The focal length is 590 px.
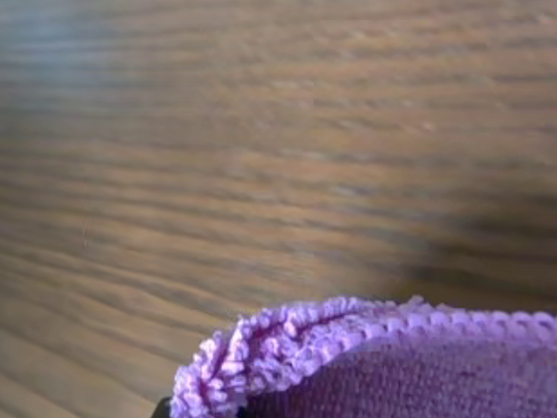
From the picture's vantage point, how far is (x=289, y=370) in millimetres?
98

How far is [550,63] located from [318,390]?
0.086 meters

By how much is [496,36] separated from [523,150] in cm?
2.7

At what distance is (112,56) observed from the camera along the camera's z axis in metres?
0.186

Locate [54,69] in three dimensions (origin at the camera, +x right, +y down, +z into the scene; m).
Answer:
(-0.078, -0.049, 0.196)

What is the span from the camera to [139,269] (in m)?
0.161

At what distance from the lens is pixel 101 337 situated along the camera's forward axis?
6.33 inches

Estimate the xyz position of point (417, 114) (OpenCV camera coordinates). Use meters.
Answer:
(0.031, -0.022, 0.142)

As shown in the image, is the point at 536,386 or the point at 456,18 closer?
the point at 536,386

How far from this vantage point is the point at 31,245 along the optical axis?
0.592 ft

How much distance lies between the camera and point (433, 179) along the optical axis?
137mm

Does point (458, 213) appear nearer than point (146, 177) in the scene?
Yes

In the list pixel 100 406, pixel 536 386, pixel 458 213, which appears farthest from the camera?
pixel 100 406

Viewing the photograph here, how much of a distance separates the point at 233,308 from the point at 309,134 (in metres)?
0.048

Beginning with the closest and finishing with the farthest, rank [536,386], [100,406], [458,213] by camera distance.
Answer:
[536,386] → [458,213] → [100,406]

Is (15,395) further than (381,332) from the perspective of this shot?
Yes

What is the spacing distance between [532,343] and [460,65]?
6.7 cm

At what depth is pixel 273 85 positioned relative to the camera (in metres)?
0.159

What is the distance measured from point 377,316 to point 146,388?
7.6 centimetres

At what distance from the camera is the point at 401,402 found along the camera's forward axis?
0.102 metres

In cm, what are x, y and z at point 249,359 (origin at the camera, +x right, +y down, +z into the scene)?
(-0.5, 2.5, 9.8)

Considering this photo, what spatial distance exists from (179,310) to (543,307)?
84 millimetres

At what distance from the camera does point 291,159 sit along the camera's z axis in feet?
0.497
